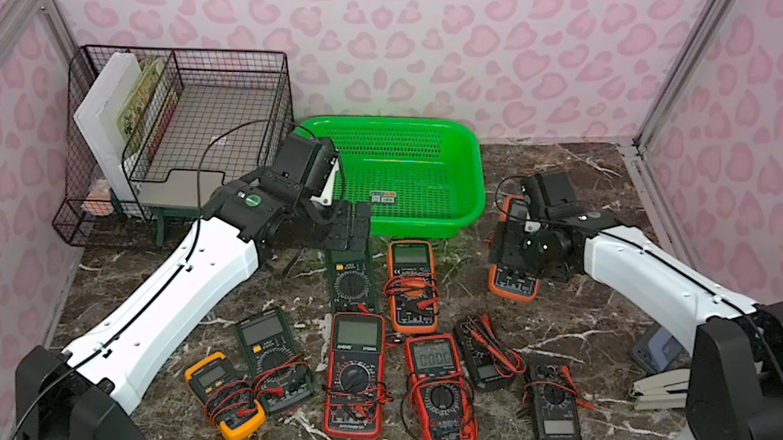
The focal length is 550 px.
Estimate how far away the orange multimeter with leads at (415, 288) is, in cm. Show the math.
Opposite edges: (415, 241), (415, 335)
True size ~ 17.2 cm
Size in pixels = 335 - 241 = 94 px
Depth = focal length * true size / size in pixels = 550 * 17.2 / 94 = 100.6 cm
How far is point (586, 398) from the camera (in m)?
0.877
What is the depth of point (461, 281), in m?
1.011
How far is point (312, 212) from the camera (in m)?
0.656
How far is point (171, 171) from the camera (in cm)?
91.2
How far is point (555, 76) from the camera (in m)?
1.139
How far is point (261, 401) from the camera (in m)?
0.846
